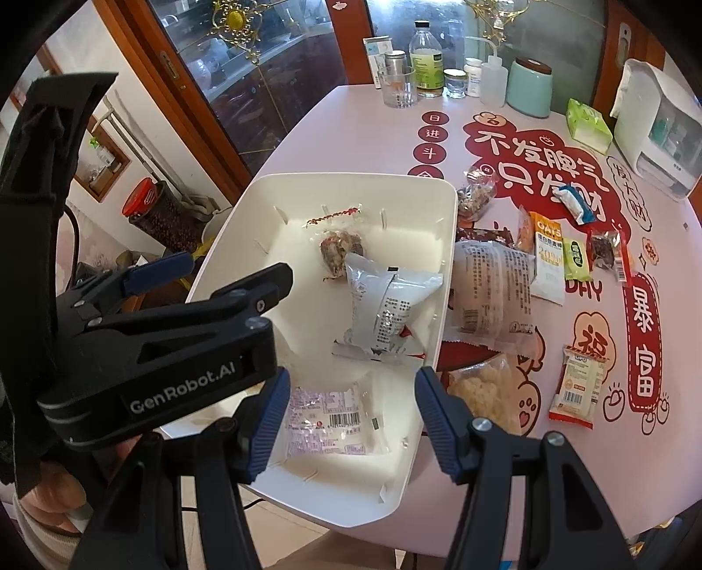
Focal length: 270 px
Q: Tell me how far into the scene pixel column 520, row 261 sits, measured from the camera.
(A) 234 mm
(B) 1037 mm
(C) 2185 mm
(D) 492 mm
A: (A) 234 mm
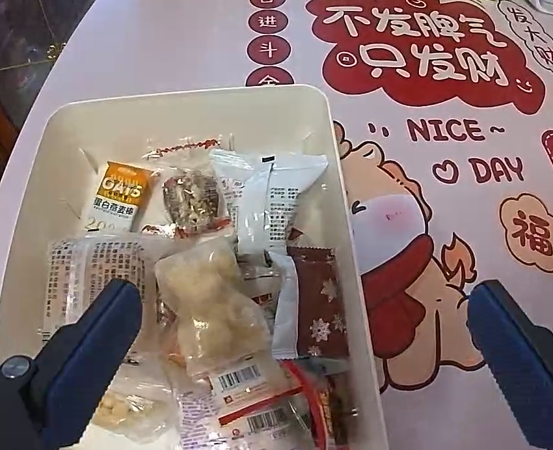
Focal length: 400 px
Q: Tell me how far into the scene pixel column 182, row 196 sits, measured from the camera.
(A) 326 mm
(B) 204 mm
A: (A) 326 mm
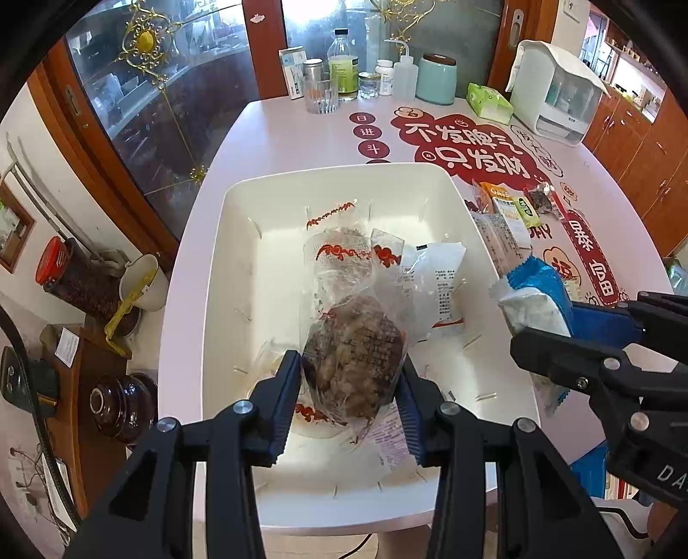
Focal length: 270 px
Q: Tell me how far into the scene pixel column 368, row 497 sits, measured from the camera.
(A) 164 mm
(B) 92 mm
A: (A) 164 mm
